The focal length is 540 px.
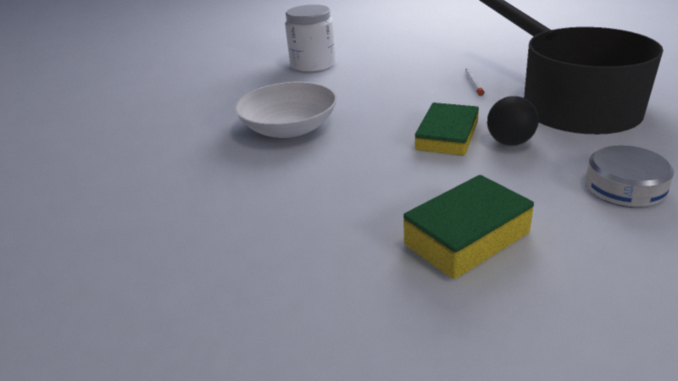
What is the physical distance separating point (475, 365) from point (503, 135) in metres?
0.346

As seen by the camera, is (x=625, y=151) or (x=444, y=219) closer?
(x=444, y=219)

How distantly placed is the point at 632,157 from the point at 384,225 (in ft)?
0.953

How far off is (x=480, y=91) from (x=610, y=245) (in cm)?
37.9

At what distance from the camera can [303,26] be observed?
0.939 m

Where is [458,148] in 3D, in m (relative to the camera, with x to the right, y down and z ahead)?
(0.155, -0.054, 0.694)

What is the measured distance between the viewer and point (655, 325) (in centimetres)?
44.5

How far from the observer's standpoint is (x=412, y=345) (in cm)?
44.7

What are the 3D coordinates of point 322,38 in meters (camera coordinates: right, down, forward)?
(-0.029, -0.269, 0.954)

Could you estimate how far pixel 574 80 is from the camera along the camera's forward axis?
69.2 cm

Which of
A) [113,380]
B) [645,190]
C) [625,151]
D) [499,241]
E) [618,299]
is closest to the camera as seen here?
[113,380]

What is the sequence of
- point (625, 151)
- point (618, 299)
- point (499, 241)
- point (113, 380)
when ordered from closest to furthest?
point (113, 380)
point (618, 299)
point (499, 241)
point (625, 151)

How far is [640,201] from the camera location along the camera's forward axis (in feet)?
1.872

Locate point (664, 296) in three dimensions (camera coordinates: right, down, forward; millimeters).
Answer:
(286, 93, 471)

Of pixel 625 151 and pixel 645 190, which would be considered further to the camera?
pixel 625 151

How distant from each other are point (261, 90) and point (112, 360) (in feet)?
1.588

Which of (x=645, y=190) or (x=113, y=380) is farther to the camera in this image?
(x=645, y=190)

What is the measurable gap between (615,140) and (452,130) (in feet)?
0.703

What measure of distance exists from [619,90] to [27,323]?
71.5 cm

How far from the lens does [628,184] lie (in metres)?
0.564

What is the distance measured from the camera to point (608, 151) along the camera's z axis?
614 mm

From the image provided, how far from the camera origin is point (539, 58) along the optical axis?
28.41 inches

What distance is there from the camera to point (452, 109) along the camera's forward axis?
760 millimetres
